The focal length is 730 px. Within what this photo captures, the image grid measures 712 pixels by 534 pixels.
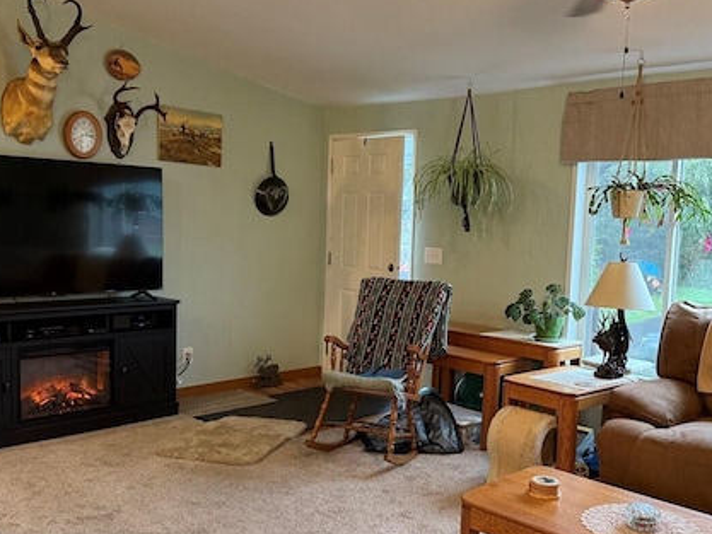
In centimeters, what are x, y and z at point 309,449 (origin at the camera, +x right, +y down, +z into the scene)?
(-26, 104, 418)

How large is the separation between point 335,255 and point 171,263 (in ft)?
4.62

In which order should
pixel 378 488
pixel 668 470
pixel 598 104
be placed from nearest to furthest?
pixel 668 470 < pixel 378 488 < pixel 598 104

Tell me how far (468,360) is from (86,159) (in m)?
2.73

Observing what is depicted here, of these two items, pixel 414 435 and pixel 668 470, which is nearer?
pixel 668 470

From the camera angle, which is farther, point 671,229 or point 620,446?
point 671,229

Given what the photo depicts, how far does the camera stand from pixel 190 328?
537 cm

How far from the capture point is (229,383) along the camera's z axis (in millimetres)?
5630

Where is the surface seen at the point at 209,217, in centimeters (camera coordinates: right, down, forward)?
(-107, -36, 542)

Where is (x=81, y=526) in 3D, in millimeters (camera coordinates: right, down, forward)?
(-1159, 1099, 3152)

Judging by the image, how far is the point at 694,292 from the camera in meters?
4.07

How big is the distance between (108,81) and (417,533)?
3.48 metres

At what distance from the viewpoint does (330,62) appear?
4847 mm

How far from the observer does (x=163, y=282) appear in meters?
5.17

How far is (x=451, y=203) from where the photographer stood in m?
5.22

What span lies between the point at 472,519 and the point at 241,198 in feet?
12.0

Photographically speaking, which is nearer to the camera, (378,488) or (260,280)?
(378,488)

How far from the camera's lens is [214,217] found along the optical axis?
545cm

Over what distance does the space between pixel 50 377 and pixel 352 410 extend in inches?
70.3

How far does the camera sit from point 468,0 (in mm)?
3522

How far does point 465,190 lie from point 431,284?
2.49ft

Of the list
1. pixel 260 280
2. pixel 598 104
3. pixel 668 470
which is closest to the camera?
pixel 668 470

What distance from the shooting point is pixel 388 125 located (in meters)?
5.67
